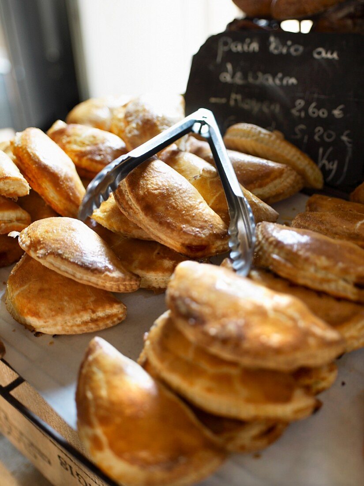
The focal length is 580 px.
Operator: Could you tell me the width of the metal tongs at (223, 170)? Measure in centimetres.
Robot: about 14.0 centimetres
Operator: Could you tell me the width of the baked puff pastry at (247, 320)? Measure in centimetres.
Robot: about 13.5 centimetres
Operator: Which sits further from the lens, the baked puff pastry at (247, 320) or the metal tongs at (223, 170)?
Robot: the metal tongs
Operator: Checking: how far is the baked puff pastry at (247, 320) from the metal tongs at (223, 170)? Measure in centimetres.
Robot: about 20.3 centimetres
